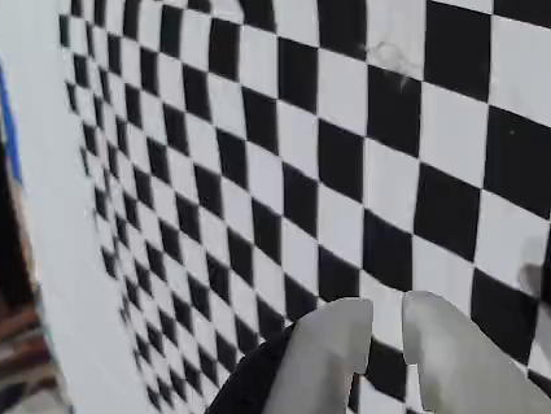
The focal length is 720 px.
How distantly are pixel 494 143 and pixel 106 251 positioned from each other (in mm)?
311

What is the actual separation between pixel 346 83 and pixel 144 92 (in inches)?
5.23

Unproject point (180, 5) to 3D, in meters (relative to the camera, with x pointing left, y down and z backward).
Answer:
(0.036, -0.075, -0.255)

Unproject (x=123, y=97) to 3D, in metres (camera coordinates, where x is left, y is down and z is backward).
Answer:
(0.070, -0.049, -0.317)

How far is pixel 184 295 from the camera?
13.03 inches

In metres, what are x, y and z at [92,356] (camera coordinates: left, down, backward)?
(0.150, 0.120, -0.544)

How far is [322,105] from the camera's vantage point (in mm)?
197

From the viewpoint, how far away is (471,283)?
0.168m

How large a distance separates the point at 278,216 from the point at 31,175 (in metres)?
0.369

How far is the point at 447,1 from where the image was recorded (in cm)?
14.8

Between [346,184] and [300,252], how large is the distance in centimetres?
3.9

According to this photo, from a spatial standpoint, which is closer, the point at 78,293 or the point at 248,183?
the point at 248,183

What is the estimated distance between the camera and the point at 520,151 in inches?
5.66

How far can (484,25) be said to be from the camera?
0.465ft

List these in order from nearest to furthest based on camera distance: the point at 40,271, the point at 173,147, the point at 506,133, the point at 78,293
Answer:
the point at 506,133 → the point at 173,147 → the point at 78,293 → the point at 40,271

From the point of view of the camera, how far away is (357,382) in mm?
224

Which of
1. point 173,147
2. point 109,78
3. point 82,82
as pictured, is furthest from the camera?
point 82,82

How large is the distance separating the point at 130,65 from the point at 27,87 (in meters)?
0.214

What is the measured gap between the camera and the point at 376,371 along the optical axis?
0.212 meters

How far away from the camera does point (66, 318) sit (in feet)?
1.926

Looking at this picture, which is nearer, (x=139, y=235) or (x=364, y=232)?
(x=364, y=232)

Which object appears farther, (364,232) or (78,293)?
(78,293)

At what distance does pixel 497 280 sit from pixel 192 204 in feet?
0.514
